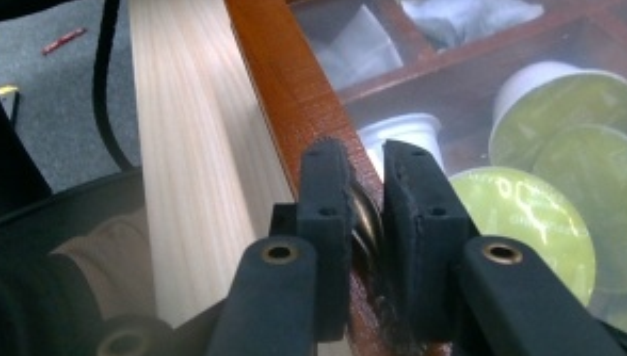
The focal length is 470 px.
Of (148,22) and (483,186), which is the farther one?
(148,22)

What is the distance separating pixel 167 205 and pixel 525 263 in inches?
7.14

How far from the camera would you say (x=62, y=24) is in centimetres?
154.3

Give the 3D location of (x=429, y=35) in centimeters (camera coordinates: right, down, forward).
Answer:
(4.6, -5.7, 18.1)

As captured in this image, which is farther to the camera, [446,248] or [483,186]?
[483,186]

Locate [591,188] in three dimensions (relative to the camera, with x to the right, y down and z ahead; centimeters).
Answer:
(7.7, 0.3, 12.7)

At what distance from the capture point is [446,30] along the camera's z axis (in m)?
0.181

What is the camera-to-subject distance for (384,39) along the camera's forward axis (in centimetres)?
18.2

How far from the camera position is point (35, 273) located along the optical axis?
291 mm

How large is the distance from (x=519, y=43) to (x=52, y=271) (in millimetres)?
292

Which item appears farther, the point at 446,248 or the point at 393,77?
the point at 393,77

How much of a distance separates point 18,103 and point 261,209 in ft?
4.706

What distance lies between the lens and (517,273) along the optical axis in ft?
0.218

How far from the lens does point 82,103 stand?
1298 millimetres

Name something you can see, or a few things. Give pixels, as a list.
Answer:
- small metal knob (363, 220)
- white pod (404, 131)

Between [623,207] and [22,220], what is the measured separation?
44.7cm

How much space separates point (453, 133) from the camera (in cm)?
15.9

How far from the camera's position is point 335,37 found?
0.185 m
